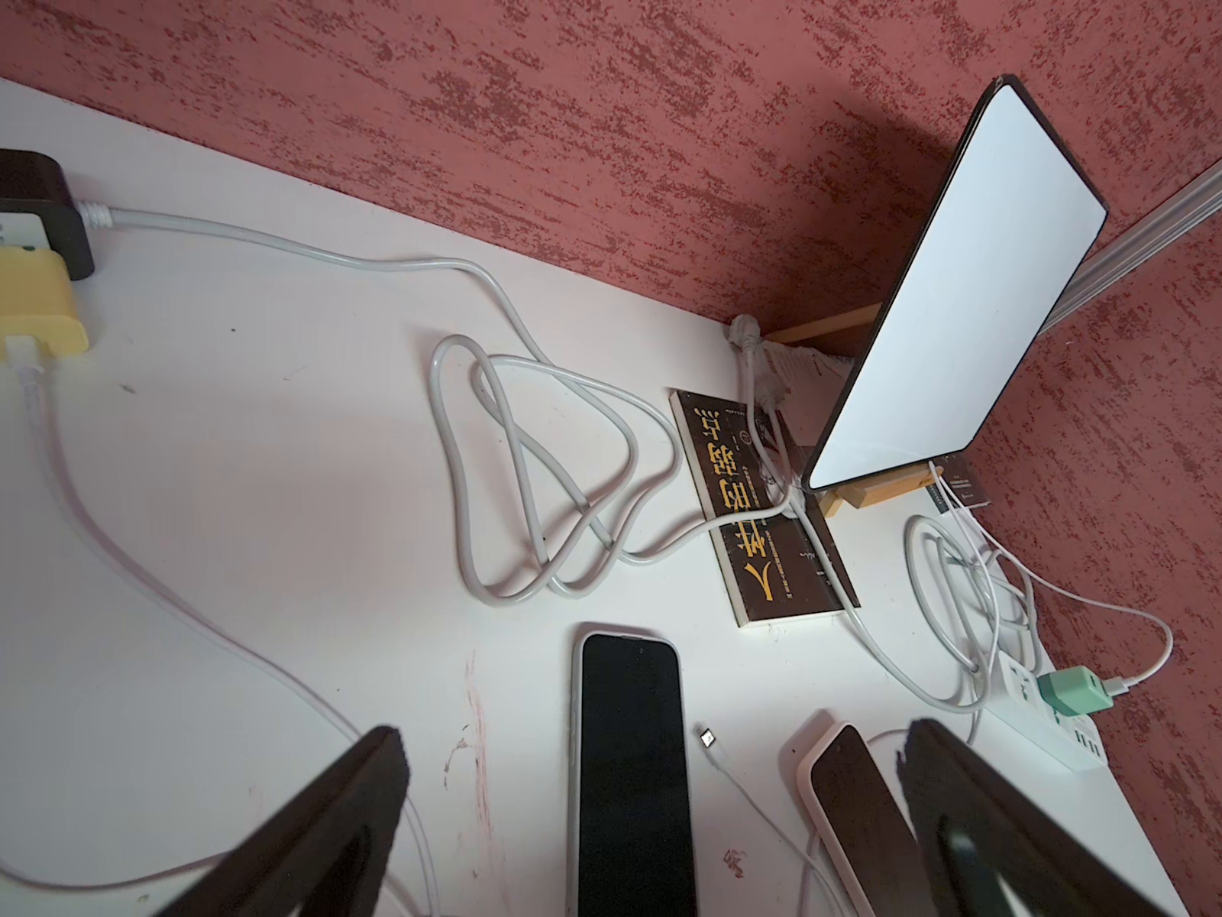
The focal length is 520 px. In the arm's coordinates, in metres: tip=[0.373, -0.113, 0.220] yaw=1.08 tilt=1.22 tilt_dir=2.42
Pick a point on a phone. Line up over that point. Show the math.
Phone: at (632, 851)
Going straight down, the gripper lands at: (413, 842)
Error right in the image ≈ 0.108 m
Error up in the image ≈ -0.001 m
Image right, in the arm's axes = (cos(yaw), sin(yaw)) = (cos(1.08), sin(1.08)) = (0.471, 0.882)
Image up, in the arm's axes = (-sin(yaw), cos(yaw)) = (-0.882, 0.471)
Move = error right · image right + error up · image up = 0.108 · (0.471, 0.882) + (-0.001) · (-0.882, 0.471) = (0.052, 0.095) m
New position = tip + move = (0.373, -0.113) + (0.052, 0.095) = (0.425, -0.018) m
Length of the move = √(0.052² + 0.095²) = 0.108 m
Already lined up (within 0.02 m)? 0.108 ≥ 0.02, so no
